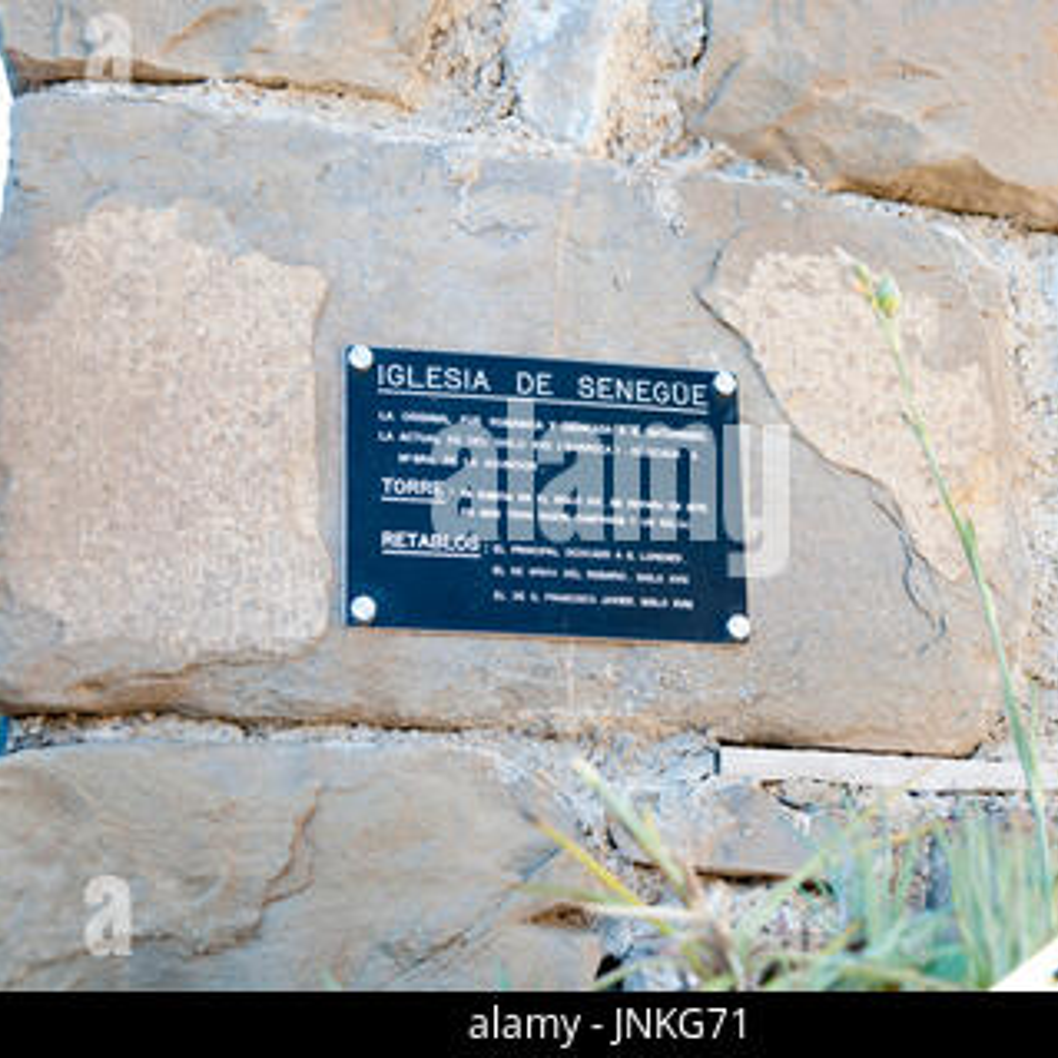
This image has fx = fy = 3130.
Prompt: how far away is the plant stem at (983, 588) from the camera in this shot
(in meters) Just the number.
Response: 2.01

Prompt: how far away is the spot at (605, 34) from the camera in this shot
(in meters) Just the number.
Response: 2.55

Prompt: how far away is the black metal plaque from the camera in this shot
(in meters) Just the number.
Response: 2.36

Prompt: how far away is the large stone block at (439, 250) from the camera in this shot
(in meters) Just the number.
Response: 2.43

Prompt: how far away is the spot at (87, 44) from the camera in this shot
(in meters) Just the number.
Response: 2.44

